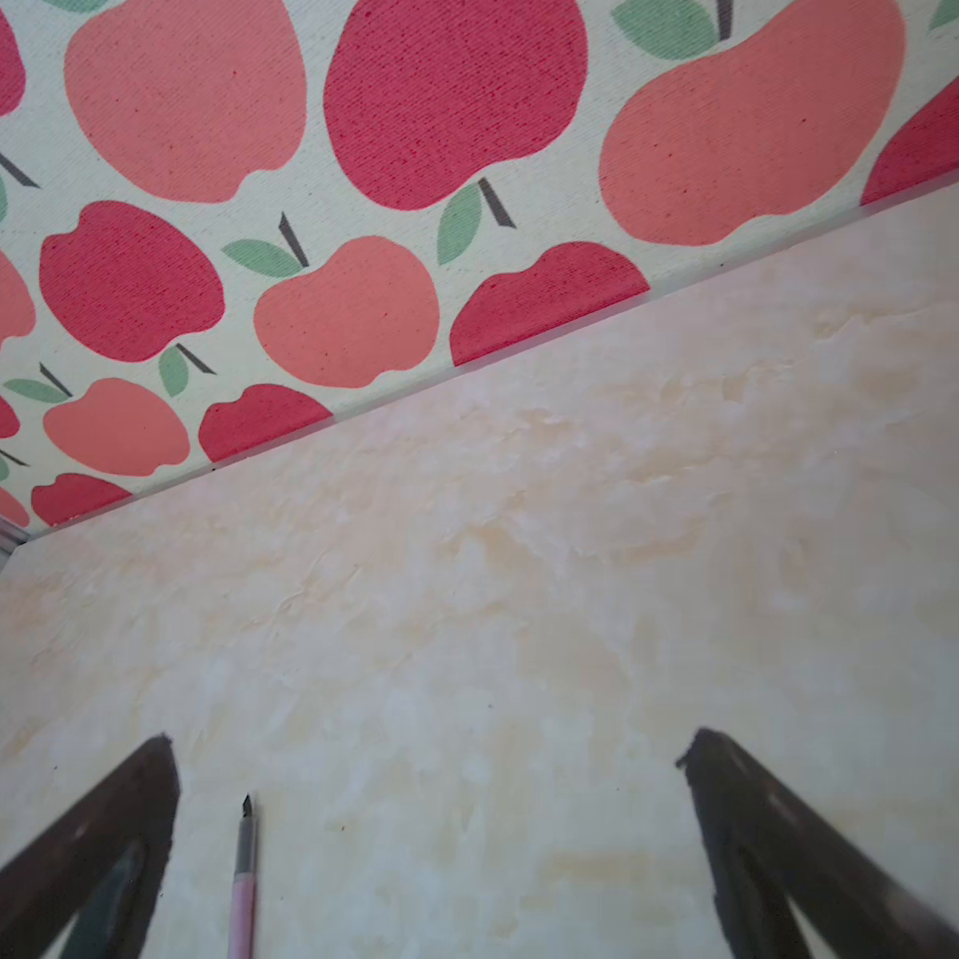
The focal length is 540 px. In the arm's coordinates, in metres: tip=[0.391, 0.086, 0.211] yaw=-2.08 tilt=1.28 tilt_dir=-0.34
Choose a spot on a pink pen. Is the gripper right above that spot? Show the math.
Pink pen: at (241, 917)
Where the gripper would land: (657, 902)
Offset right in the picture ≈ -0.222 m
Offset up in the picture ≈ 0.006 m, ignoring height (the point only appears below the landing spot because of the viewpoint)
Picture right, in the arm's axes = (cos(yaw), sin(yaw)) = (cos(-2.08), sin(-2.08)) = (-0.487, -0.873)
Picture up, in the arm's axes = (-sin(yaw), cos(yaw)) = (0.873, -0.487)
Move = offset right · picture right + offset up · picture up = -0.222 · (-0.487, -0.873) + 0.006 · (0.873, -0.487) = (0.113, 0.191) m
New position = tip + move = (0.391, 0.086) + (0.113, 0.191) = (0.504, 0.277) m
Length of the move = √(0.113² + 0.191²) = 0.222 m
Lined up (within 0.02 m)? 0.222 ≥ 0.02, so no
